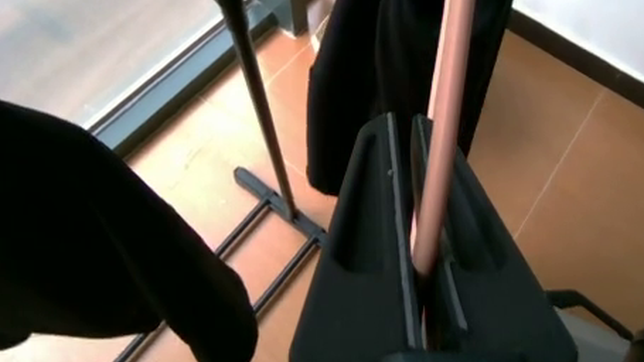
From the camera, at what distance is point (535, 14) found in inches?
53.95

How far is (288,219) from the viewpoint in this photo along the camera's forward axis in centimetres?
122.4

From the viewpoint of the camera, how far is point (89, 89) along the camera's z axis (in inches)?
51.65

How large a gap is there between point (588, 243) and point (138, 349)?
115.2 centimetres

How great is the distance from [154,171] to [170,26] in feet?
1.408

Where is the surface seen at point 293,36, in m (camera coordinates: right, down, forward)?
(-0.093, -0.483, 1.519)

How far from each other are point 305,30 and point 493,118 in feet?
2.203

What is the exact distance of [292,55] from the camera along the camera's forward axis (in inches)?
58.40

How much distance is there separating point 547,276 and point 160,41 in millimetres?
1261

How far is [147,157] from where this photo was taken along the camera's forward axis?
1335mm

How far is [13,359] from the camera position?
1141 millimetres

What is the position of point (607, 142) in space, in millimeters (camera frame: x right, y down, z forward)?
(863, -116, 1303)

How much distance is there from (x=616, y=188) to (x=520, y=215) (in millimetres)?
306

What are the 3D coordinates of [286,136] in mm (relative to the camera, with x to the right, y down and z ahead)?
(-101, -131, 1348)

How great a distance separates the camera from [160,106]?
4.416 ft

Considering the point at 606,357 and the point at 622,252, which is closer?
the point at 606,357

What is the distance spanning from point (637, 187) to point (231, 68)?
1.270 meters

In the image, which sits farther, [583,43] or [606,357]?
[583,43]

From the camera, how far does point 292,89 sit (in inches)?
56.14

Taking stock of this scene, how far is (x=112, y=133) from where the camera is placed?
4.310ft
